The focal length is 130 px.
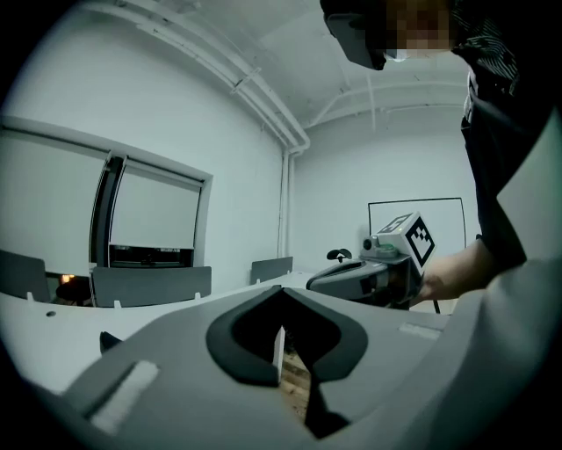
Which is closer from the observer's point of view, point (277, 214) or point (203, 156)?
point (203, 156)

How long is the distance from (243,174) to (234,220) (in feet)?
1.79

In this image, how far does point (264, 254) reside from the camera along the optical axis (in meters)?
1.67

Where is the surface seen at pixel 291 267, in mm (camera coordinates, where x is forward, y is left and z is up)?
(1911, -166, -679)

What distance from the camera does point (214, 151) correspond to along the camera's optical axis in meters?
1.13

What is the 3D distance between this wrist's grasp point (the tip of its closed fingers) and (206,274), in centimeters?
106.2

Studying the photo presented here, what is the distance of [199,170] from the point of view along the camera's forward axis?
1017 millimetres

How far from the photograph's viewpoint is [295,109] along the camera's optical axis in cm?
202.2

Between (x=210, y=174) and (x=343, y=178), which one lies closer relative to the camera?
(x=210, y=174)

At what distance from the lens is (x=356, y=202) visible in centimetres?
176.2

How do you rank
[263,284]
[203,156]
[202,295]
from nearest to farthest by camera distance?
[202,295] < [203,156] < [263,284]

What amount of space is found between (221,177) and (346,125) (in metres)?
2.36

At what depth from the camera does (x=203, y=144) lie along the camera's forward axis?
1.03 metres

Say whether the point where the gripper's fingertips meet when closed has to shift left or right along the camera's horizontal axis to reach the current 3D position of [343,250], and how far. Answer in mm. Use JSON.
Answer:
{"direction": "right", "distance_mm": 618}

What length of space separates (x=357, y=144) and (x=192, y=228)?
260.5 cm

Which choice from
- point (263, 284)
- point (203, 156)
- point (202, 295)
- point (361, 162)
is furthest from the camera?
point (361, 162)

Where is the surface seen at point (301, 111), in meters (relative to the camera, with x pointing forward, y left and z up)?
(2.058, -0.410, 2.106)

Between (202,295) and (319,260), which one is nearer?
(202,295)

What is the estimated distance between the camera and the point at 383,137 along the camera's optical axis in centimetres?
161.9

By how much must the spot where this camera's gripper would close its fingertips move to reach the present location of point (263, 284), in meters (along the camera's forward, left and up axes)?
(1.255, 0.184, -0.628)

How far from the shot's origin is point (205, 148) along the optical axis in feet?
3.41

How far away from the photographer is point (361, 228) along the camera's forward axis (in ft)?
5.52

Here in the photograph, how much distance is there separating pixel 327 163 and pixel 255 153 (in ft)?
3.92

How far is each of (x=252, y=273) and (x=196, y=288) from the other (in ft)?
1.92

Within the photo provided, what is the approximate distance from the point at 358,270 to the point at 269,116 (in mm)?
1984

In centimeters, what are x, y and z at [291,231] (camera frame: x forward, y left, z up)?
(209.4, -17.7, -14.9)

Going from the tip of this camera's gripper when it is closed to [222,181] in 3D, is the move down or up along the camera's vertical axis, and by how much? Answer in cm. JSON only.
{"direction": "up", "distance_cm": 45.2}
